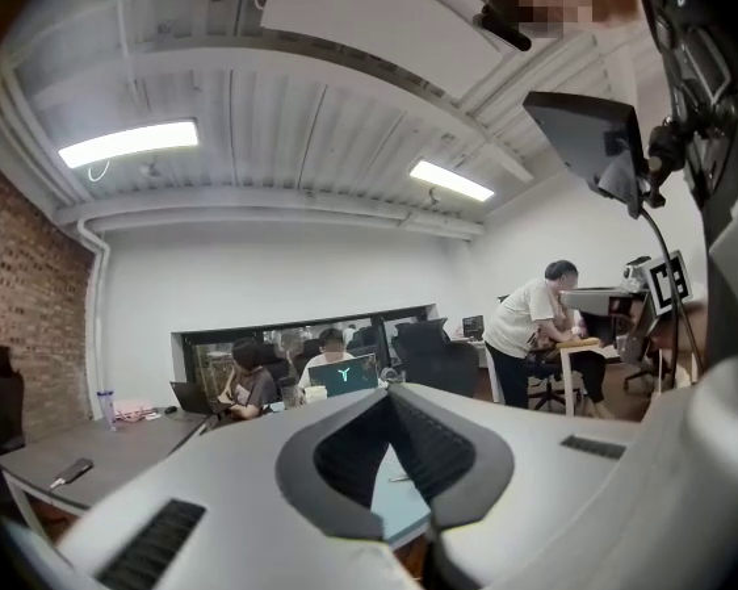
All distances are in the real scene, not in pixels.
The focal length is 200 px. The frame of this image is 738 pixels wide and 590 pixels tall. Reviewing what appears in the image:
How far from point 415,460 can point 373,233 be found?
3.365 meters

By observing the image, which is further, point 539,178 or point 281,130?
point 539,178

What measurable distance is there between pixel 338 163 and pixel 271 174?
0.857m

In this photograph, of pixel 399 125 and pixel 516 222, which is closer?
pixel 399 125

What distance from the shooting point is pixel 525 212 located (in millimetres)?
2671

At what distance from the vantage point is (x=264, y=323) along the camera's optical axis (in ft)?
7.847

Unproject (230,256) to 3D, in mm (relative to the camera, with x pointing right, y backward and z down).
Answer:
(-1878, -2351, -510)

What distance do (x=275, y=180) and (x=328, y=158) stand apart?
30.44 inches

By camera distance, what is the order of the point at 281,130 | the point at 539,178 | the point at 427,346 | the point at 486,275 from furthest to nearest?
the point at 486,275 → the point at 539,178 → the point at 281,130 → the point at 427,346

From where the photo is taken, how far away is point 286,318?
2519 mm

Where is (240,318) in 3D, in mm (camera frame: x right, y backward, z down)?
(-1639, -2285, 308)

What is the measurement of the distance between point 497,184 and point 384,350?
10.909ft

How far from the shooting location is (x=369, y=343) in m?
2.900

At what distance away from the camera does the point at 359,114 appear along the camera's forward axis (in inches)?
62.36

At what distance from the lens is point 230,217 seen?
7.124 ft

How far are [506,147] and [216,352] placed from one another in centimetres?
467.9

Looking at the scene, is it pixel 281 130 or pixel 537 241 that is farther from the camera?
pixel 537 241

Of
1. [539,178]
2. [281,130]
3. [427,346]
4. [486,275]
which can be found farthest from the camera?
[486,275]

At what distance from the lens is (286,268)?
2630 millimetres

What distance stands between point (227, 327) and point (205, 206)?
1614mm

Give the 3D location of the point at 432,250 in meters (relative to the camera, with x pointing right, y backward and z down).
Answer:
(1.242, -3.705, -0.872)

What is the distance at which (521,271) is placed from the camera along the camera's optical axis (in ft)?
9.486

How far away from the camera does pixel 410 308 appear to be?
3.295m
